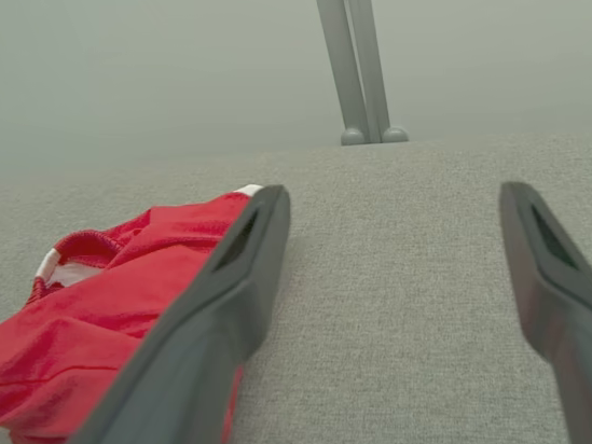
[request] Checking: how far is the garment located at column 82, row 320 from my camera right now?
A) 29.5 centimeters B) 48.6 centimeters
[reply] A
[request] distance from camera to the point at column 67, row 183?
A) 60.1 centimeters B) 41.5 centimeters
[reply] A
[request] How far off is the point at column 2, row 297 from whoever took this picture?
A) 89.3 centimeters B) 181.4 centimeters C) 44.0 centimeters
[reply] C
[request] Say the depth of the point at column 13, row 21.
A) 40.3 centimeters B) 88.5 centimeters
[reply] B
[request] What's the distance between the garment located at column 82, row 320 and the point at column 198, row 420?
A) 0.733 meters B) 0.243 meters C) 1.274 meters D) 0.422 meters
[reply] B
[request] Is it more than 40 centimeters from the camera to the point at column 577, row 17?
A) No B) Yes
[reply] B
